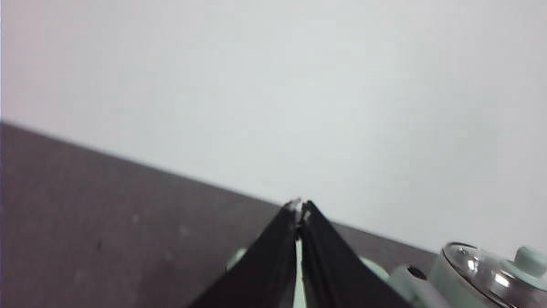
Estimate the sideways and vertical offset of the lid at (507, 276) from the gripper's line of sight.
Answer: 8.4 in right; 9.2 in down.
Tell me the distance between the camera and the lid at (507, 276).
Answer: 16.9 in.
